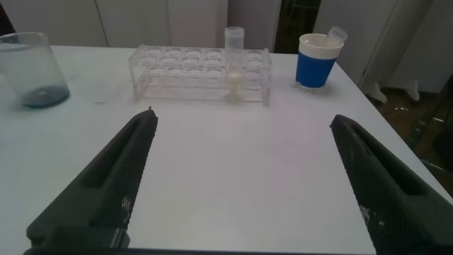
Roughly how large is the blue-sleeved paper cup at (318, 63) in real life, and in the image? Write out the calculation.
Real span ≈ 10.4 cm
Edges: (316, 87), (322, 34)
Span in pixels = √((322 − 316)² + (87 − 34)²) = 53 px
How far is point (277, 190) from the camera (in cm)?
27.5
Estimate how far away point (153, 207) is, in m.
0.254
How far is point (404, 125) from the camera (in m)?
1.521
